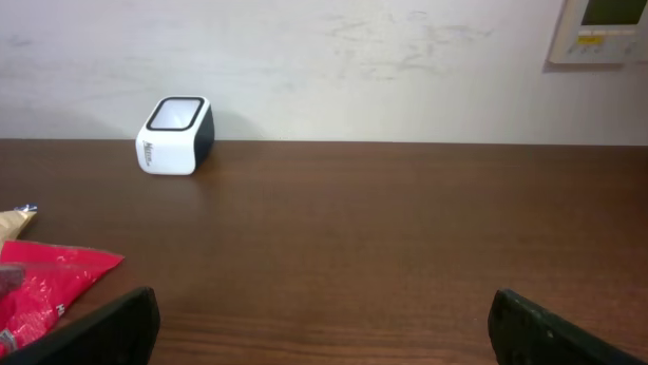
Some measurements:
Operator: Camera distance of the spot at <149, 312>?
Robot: Roughly 91 mm
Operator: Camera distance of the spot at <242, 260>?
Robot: Roughly 356 mm
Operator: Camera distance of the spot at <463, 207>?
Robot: Roughly 441 mm
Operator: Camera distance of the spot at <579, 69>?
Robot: Roughly 558 mm
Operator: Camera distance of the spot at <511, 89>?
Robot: Roughly 578 mm
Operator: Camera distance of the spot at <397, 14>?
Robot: Roughly 528 mm
